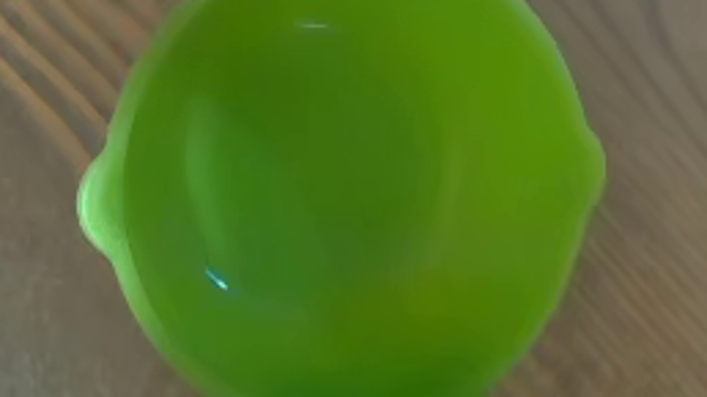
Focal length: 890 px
Operator: Where along the depth axis is the surface at (395, 45), counting from the camera?
Robot: roughly 3.2 inches
Operator: What depth does the camera see the surface at (453, 124) at?
Robot: roughly 3.2 inches
Operator: Please tell me the depth of the surface at (146, 280) as seen from the camera.
Robot: roughly 3.3 inches
Operator: Straight-line distance, the surface at (387, 286) to the surface at (395, 45)?
Robot: roughly 0.9 inches
Operator: The surface at (387, 286) — depth?
Robot: roughly 3.3 inches
